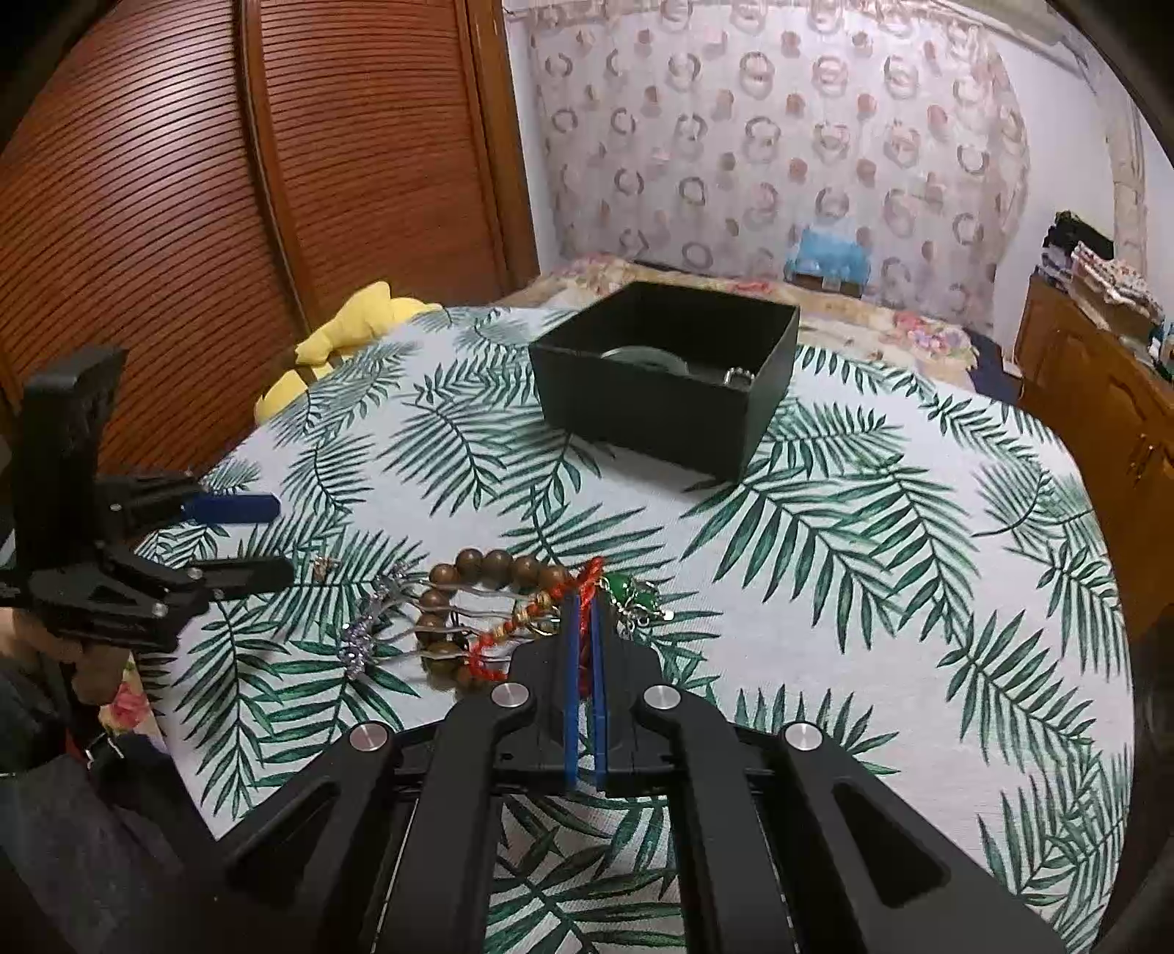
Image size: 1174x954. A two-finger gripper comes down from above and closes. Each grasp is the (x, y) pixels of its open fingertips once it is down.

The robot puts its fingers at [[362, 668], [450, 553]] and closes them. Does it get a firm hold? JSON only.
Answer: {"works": false, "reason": "slips"}

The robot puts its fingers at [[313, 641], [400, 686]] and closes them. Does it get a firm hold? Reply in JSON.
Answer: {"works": false, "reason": "slips"}

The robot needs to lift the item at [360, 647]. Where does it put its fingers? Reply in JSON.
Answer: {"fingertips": [[334, 692], [418, 574]]}

